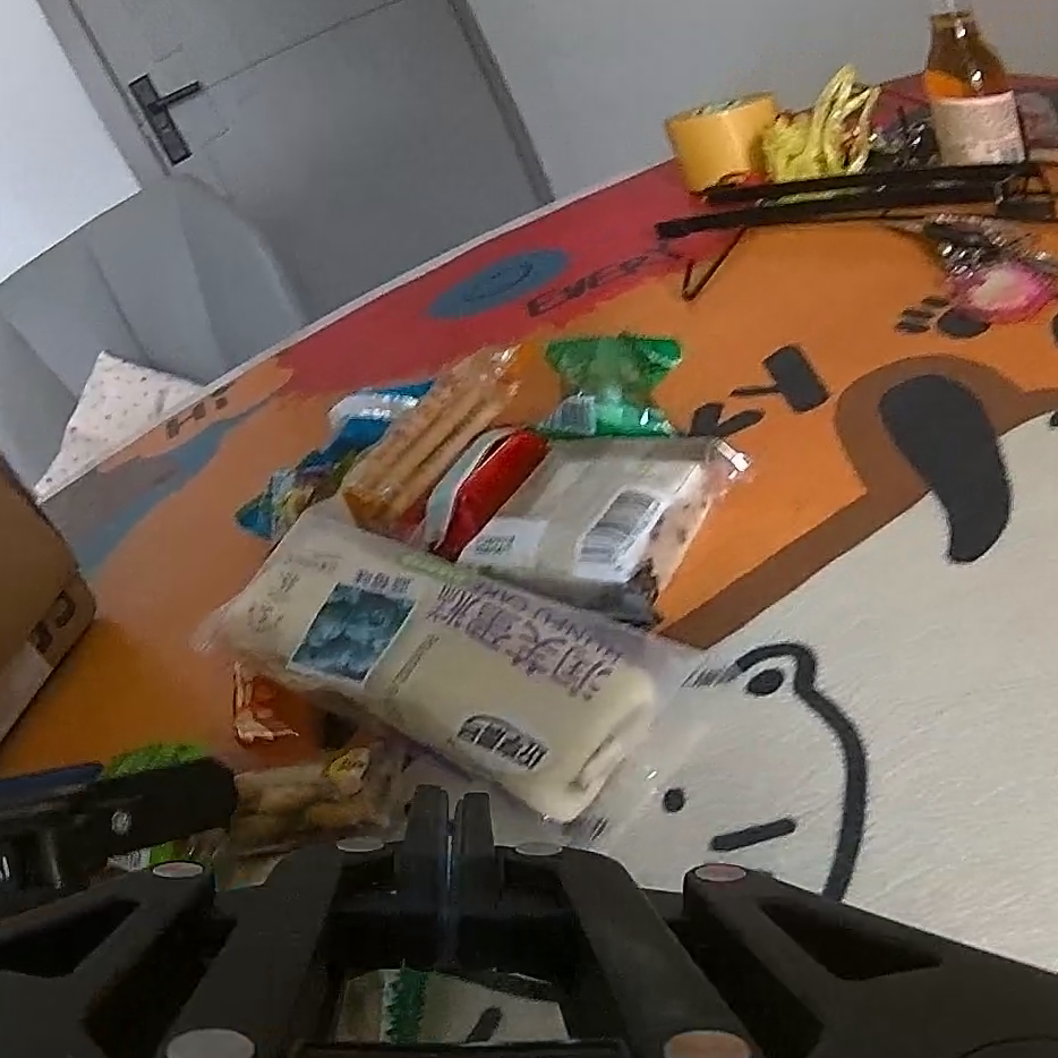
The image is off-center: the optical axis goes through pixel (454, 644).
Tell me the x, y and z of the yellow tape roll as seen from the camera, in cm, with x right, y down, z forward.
16.1, -29.4, 46.2
